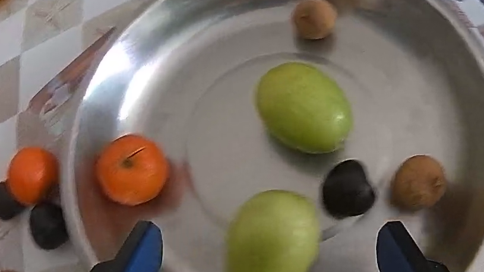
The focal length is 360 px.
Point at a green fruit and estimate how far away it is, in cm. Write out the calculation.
Position in the image: (273, 239)
Edge pixels: (227, 247), (318, 247)
Span in the image = 318 - 227 = 91 px
Real span: about 3.9 cm
Depth = focal length * real span / span in the image = 360 * 3.9 / 91 = 15.4 cm
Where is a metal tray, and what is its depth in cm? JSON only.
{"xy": [177, 76], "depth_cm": 22.1}
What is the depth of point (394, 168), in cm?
18.2
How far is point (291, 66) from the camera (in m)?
0.177
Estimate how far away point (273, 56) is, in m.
0.220
